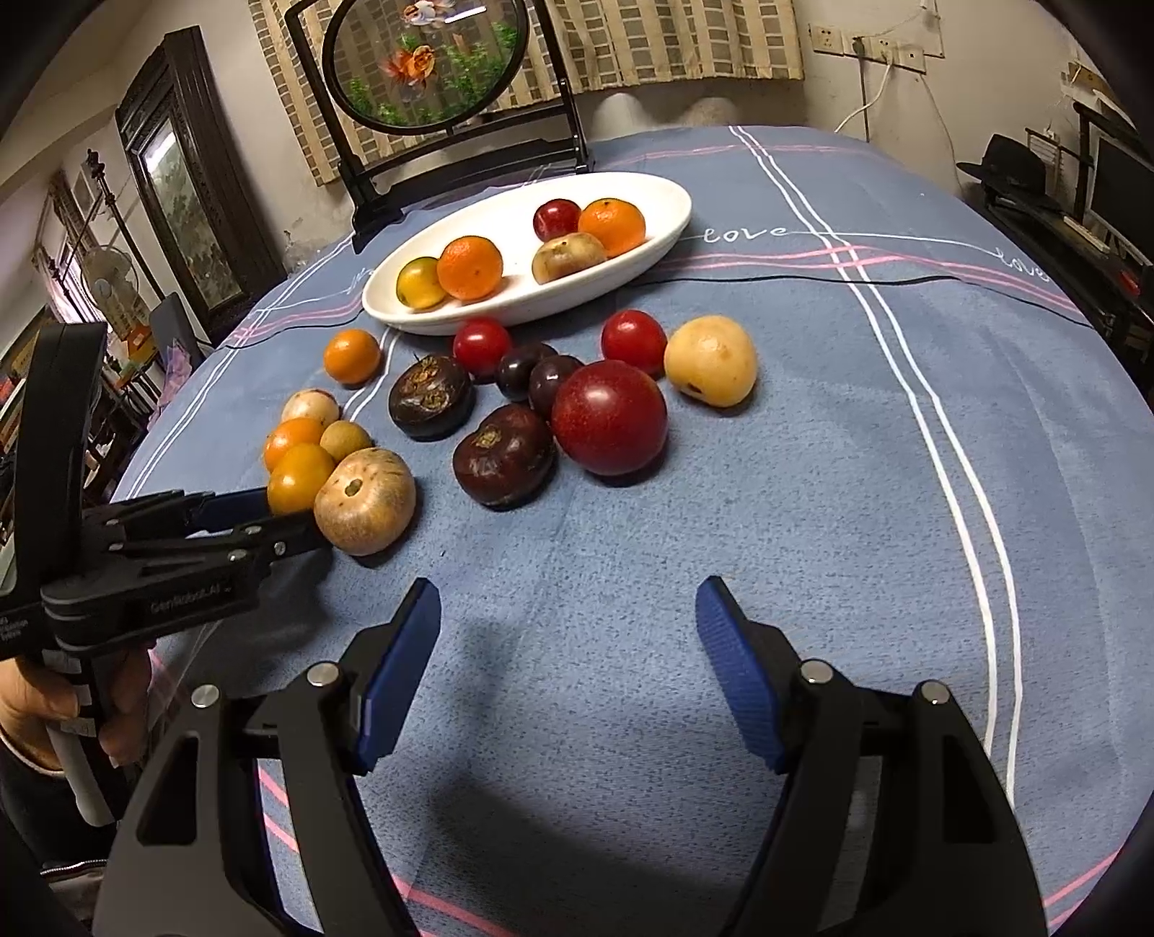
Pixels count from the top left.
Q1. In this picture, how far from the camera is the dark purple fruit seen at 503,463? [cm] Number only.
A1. 16

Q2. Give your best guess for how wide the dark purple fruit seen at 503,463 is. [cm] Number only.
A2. 4

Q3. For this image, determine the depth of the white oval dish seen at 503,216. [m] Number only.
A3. 0.37

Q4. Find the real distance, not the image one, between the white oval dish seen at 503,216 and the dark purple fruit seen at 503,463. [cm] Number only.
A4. 32

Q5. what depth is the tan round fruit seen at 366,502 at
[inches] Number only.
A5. 6

